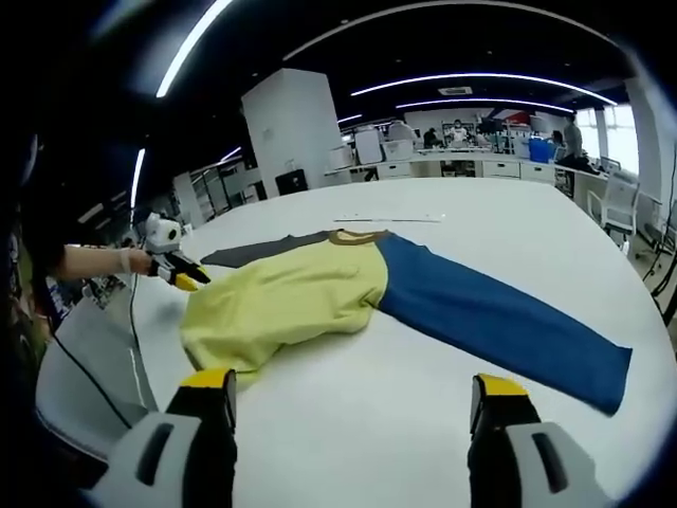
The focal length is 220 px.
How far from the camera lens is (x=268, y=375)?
19.6 cm

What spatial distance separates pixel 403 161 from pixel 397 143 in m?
0.225

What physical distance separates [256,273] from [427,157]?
8.028ft

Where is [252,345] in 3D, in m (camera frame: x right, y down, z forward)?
(-0.099, 0.076, 0.200)

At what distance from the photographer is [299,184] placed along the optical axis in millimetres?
2684

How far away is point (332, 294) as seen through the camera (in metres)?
0.282

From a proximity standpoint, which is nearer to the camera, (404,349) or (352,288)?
(404,349)

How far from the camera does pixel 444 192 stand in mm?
670

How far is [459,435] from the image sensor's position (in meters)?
0.109

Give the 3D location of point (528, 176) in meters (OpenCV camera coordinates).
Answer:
(1.680, -0.888, 1.474)

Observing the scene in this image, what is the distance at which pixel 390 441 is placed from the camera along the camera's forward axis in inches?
4.74

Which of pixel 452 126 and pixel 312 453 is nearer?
pixel 312 453

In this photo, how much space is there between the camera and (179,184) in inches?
166.61

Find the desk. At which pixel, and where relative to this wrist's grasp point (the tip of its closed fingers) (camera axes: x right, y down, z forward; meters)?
[349, 423], offset (-0.012, 0.061, 0.012)

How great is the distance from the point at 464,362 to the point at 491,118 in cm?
657.0

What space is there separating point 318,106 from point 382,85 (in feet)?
7.074

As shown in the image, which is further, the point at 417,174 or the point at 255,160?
the point at 255,160

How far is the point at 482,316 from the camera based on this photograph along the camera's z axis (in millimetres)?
196
